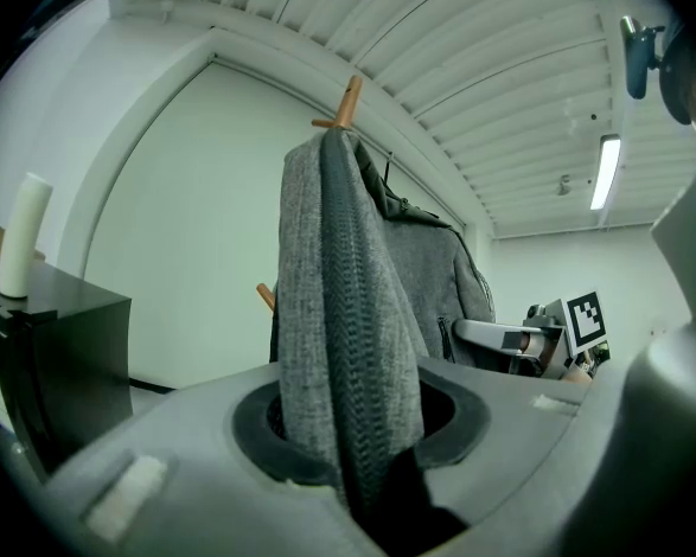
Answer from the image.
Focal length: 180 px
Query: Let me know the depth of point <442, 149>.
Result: Approximately 1.528 m.
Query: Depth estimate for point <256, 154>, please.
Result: Approximately 0.866 m.
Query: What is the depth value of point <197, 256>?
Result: Approximately 0.733 m.
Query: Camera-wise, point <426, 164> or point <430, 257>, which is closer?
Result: Point <430, 257>.
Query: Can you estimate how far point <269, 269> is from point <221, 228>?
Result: Approximately 0.339 m.
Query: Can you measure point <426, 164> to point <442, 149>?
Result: Approximately 0.333 m.
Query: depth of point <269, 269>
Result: Approximately 0.942 m.
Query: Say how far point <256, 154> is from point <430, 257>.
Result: Approximately 1.182 m.
